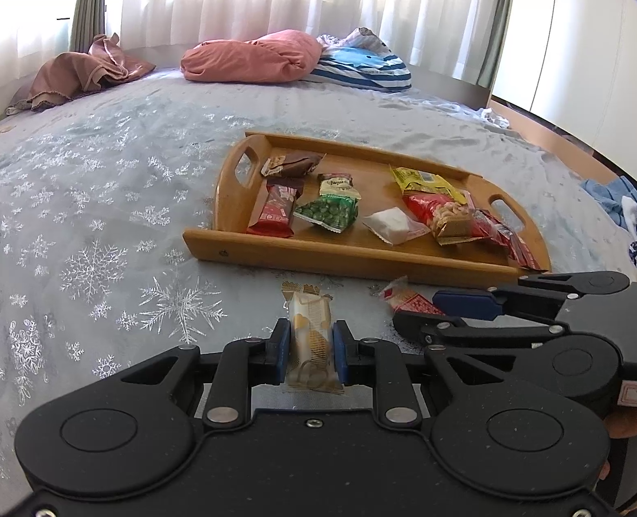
Compute the depth of point [77, 338] in camera coordinates. Answer in centimetres. Format: JSON
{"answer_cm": 14.3}
Checking: how far is point [173, 388] from my camera right now in centimetres? Format: JSON
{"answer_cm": 6.6}
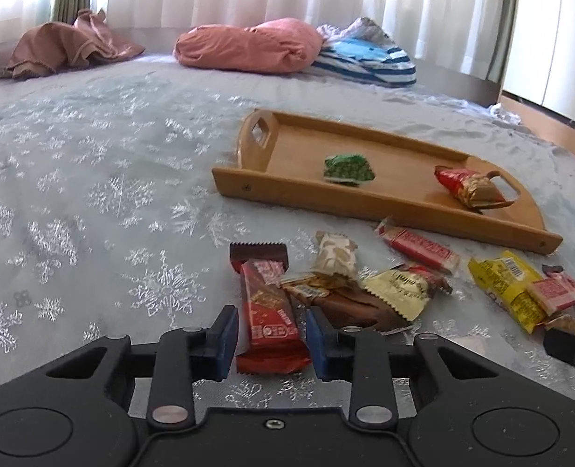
Compute the depth of point [533, 163] in camera coordinates. Answer in centimetres. Format: JSON
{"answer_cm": 68.7}
Checking: how far is point [381, 170] from my camera right now in centimetres? Format: JSON
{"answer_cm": 40.5}
